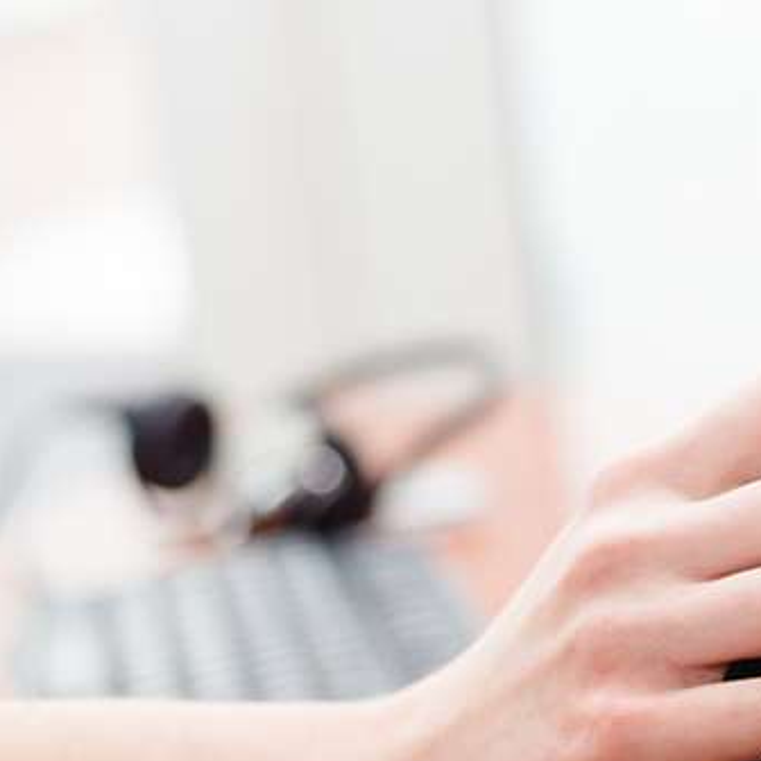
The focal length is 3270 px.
How far off is the computer keyboard at (257, 655) from whoever took this picture? In cm, please. Format: JSON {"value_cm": 98.0}
